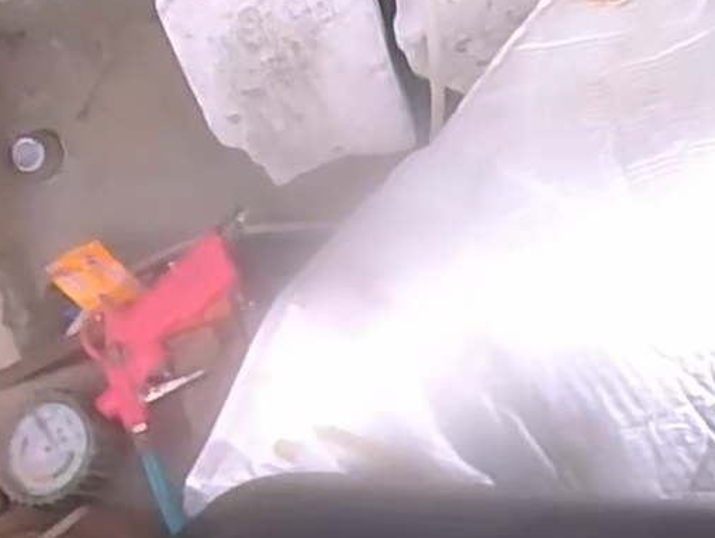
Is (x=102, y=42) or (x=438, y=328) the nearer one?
(x=438, y=328)

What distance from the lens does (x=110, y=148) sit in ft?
4.129

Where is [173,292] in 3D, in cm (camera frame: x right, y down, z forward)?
(-11.4, 1.5, 66.6)

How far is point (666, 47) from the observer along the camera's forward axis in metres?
0.675

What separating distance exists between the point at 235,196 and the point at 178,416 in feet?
2.108

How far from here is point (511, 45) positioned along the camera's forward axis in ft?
2.469

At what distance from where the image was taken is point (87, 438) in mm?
648

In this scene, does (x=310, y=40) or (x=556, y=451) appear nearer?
(x=556, y=451)

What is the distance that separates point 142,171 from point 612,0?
0.690 m

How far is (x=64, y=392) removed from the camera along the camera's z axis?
0.656 metres

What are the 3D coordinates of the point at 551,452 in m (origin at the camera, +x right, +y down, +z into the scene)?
(0.112, 0.106, 0.603)

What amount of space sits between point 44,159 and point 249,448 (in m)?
0.717

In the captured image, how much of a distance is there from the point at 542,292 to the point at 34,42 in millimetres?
822

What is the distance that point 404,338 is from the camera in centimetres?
62.2

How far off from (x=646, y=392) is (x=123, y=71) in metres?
0.841

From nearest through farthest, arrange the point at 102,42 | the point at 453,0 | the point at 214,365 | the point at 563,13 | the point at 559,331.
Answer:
the point at 559,331 → the point at 214,365 → the point at 563,13 → the point at 453,0 → the point at 102,42

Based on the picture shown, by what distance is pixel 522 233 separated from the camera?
0.611m

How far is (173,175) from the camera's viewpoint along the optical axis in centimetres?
127.1

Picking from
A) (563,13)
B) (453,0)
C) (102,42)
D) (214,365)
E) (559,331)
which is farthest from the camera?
(102,42)

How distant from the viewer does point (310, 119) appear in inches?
42.88

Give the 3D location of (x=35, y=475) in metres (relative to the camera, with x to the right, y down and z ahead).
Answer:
(-0.194, 0.125, 0.645)

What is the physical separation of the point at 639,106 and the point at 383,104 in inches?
18.58

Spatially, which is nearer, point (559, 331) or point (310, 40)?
point (559, 331)
